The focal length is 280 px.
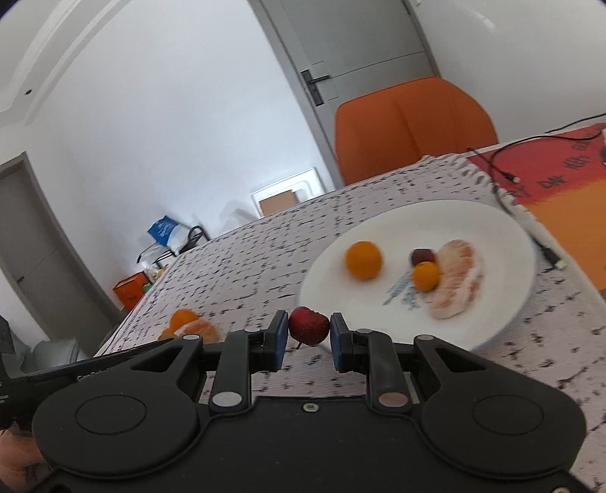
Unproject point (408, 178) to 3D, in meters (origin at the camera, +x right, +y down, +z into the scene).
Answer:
(0.164, -0.121, 0.446)

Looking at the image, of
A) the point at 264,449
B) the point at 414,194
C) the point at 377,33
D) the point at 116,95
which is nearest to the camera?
the point at 264,449

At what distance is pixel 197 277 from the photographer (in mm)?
480

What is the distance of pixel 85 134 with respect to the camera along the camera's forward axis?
162.4 cm

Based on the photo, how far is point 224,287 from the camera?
0.392 m

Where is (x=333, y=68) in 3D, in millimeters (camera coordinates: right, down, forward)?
(126, -1056, 1399)

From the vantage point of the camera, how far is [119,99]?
1507mm

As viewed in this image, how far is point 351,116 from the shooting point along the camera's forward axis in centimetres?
71.1

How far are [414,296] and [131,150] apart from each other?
221.2 cm

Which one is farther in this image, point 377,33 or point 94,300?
point 94,300

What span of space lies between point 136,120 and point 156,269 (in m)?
1.172

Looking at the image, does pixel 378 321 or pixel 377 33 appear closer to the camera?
pixel 378 321

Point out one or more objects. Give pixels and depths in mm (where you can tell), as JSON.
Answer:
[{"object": "small red fruit", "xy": [309, 325], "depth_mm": 126}, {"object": "dark fruit", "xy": [422, 257], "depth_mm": 240}, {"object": "red-orange mat", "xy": [560, 182]}, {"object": "white plate", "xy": [499, 227], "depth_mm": 211}]

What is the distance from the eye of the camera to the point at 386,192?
43.6cm

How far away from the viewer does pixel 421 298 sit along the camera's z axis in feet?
0.743

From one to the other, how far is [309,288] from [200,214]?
1.907 metres

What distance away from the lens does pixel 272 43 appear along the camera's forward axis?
4.365ft

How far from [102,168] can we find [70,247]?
3.051 ft
